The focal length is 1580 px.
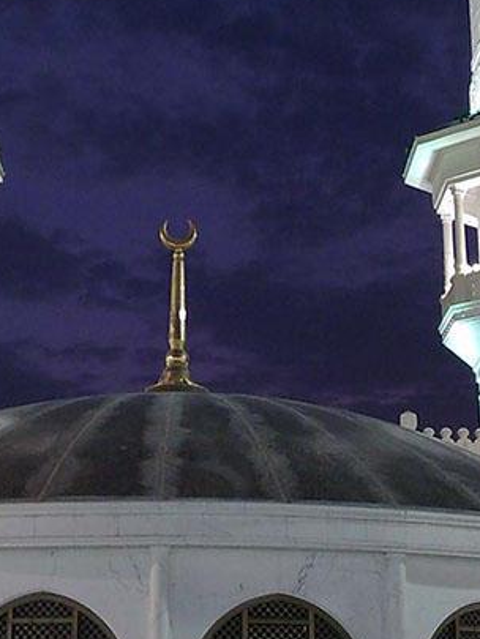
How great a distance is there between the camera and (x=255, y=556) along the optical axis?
15.4 m

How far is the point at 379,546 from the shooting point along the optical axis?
15612 mm

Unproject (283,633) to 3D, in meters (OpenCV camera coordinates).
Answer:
(0.41, 2.96, 15.40)

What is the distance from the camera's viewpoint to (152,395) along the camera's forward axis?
62.6 feet

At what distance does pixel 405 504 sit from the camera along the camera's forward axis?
53.1 ft

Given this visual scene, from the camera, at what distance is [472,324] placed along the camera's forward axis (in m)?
44.0

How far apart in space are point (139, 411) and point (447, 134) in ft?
93.7

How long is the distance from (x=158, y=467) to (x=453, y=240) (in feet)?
100

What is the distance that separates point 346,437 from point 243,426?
3.95 feet

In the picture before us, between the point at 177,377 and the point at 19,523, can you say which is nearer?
the point at 19,523

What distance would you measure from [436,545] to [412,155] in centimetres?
3180

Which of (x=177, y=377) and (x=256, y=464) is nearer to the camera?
(x=256, y=464)

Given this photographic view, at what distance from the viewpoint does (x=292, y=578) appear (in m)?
15.4

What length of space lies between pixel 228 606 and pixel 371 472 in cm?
240

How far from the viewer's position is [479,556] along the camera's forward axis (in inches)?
637

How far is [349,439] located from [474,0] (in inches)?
1317

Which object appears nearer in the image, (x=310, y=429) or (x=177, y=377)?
(x=310, y=429)

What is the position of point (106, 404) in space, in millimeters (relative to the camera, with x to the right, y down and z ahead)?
(-1549, 981, 18518)

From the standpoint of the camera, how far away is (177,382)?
2098 cm

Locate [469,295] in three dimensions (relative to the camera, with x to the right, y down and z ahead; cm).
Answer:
(630, -66, 4362)

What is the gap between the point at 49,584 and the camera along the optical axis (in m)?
15.4
